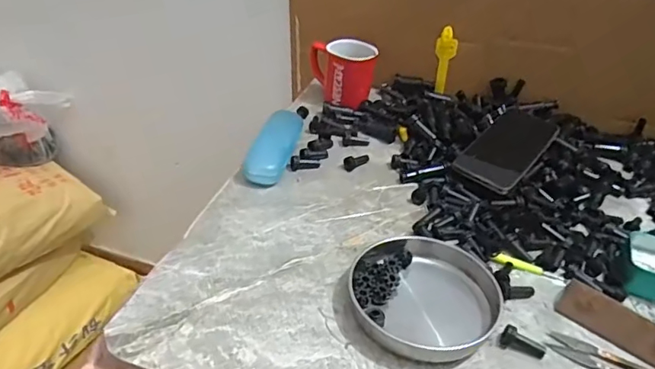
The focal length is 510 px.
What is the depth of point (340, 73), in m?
0.75
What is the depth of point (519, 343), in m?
0.45
